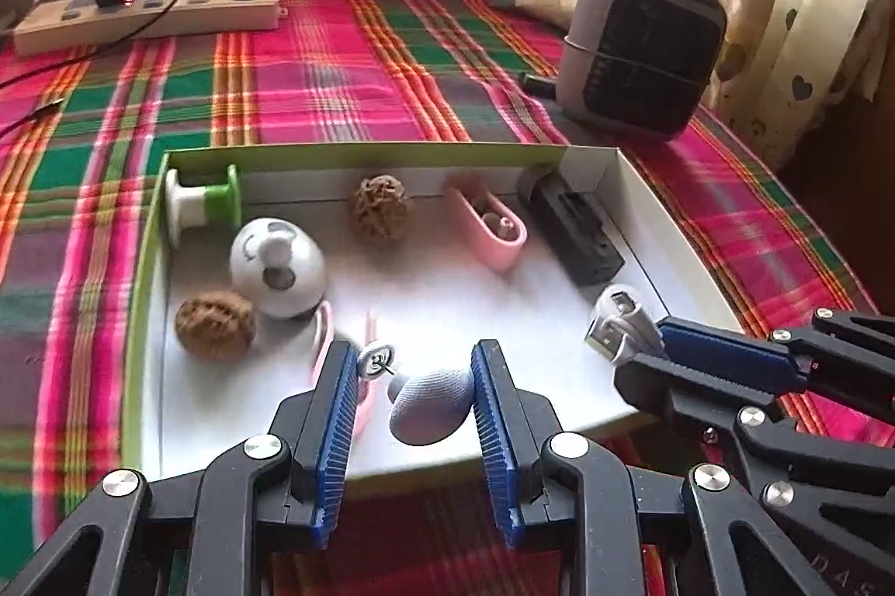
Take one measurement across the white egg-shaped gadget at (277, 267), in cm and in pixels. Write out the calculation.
Real span: about 4.3 cm
Opposite edges: (240, 230), (317, 307)
Span in pixels = sqrt((317 - 240)^2 + (307 - 230)^2) = 109 px
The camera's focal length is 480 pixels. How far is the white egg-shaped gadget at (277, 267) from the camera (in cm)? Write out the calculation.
Depth = focal length * real span / span in pixels = 480 * 4.3 / 109 = 18.9 cm
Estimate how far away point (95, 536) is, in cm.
5.2
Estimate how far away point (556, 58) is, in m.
0.432
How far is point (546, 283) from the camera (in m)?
0.221
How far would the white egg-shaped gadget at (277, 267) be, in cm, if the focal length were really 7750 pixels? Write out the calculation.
Depth = focal length * real span / span in pixels = 7750 * 4.3 / 109 = 305.7 cm
